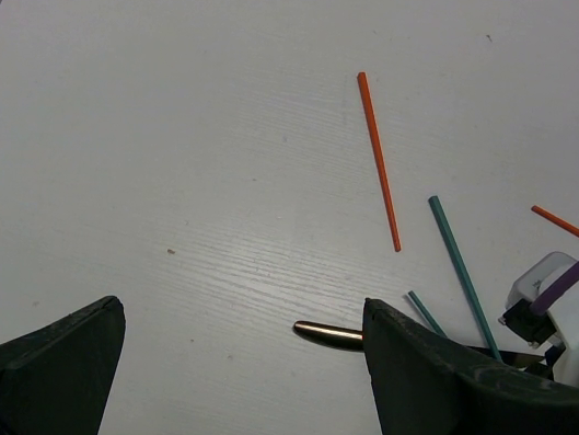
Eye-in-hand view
[request] Left or right: which way must the jaws travel to line up with the teal chopstick seen at x=433, y=201?
[reply] It's right for the teal chopstick seen at x=433, y=201.
[request] how much further forward from fingertips to the teal chopstick seen at x=433, y=201
[reply] Looks like 214mm.
